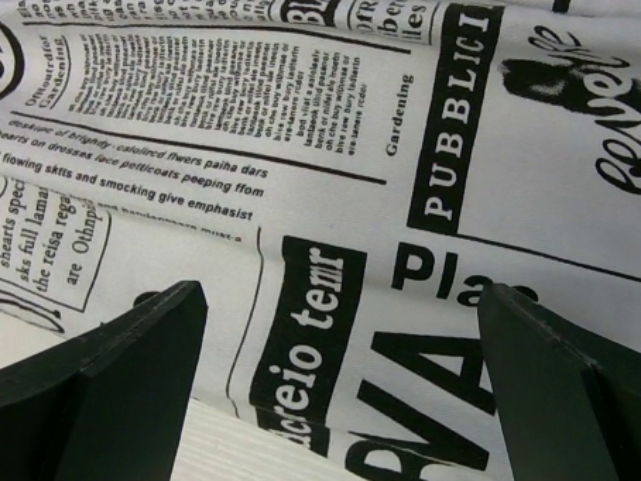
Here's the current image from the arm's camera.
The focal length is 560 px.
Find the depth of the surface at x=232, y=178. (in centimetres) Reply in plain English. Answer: 21.6 centimeters, roughly.
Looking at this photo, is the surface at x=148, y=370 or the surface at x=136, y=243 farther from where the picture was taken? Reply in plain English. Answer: That would be the surface at x=136, y=243.
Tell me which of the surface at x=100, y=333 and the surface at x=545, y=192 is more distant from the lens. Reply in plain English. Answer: The more distant is the surface at x=545, y=192.
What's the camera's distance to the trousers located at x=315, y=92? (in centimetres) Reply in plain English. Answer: 21.0 centimeters.
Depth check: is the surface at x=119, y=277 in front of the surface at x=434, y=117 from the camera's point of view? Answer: No
